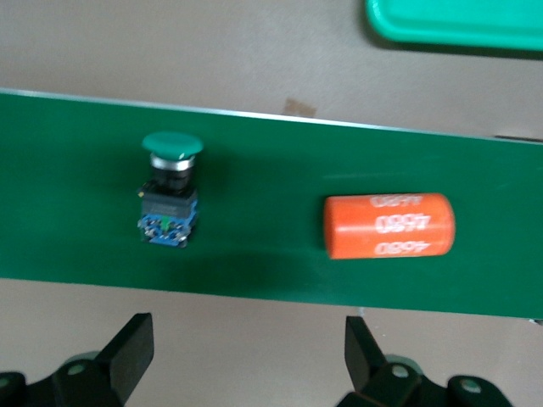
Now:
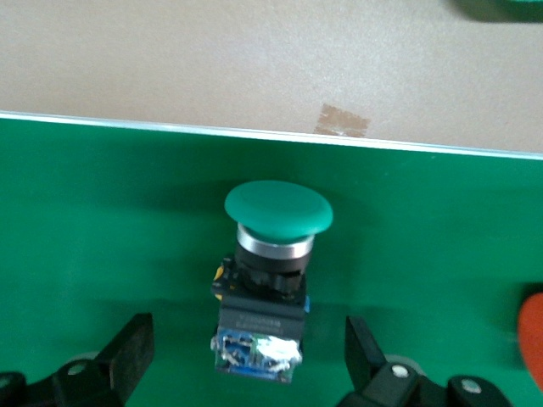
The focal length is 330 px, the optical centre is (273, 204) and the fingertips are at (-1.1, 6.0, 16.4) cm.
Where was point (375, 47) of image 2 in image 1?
[319, 63]
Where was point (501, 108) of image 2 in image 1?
[398, 102]
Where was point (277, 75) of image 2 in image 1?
[256, 78]
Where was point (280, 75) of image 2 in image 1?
[259, 78]
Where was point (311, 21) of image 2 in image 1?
[279, 44]
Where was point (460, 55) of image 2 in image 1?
[371, 69]
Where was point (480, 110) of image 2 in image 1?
[385, 104]
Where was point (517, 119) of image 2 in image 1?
[408, 110]
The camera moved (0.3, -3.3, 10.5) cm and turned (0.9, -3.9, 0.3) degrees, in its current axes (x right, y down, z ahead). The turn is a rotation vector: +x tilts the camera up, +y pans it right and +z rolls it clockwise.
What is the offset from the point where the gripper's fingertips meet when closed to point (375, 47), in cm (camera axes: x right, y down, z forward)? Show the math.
In image 1: (319, 63)
Lens distortion: small
Corrected for the turn = (319, 63) rotated by (-0.9, 3.9, -0.3) degrees = (341, 67)
Disparity in x = 341 − 375 = -34 px
Pixels from centre = 341 − 273 = 68 px
Depth = (focal length × move right − pixels from centre × move ahead) / disparity = (330 × 0.3 − 68 × 10.5) / (-34) = (99 − 714) / (-34) = -615 / (-34) = 18.1 cm
Right of the camera = (x − centre x) × depth / focal length = (375 − 273) × 18.1 / 330 = 5.6 cm
Down from the camera = (y − centre y) × depth / focal length = (47 − 204) × 18.1 / 330 = -8.6 cm
From the fingertips = (right, down, depth) − fingertips = (5.6, -8.6, 18.1) − (-1.1, 6.0, 16.4) = (6.7, -14.6, 1.7) cm
Between the fingers? no
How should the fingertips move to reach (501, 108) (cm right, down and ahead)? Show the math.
In image 1: (398, 102)
Lens distortion: small
Corrected for the turn = (398, 102) rotated by (-0.9, 3.9, -0.3) degrees = (423, 104)
Disparity in x = 423 − 501 = -78 px
Pixels from centre = 423 − 273 = 150 px
Depth = (focal length × move right − pixels from centre × move ahead) / disparity = (330 × 0.3 − 150 × 10.5) / (-78) = (99 − 1575) / (-78) = -1476 / (-78) = 18.9 cm
Right of the camera ≈ 13.2 cm
Down from the camera ≈ -5.7 cm
From the fingertips = (right, down, depth) − fingertips = (13.2, -5.7, 18.9) − (-1.1, 6.0, 16.4) = (14.3, -11.7, 2.5) cm
Between the fingers? no
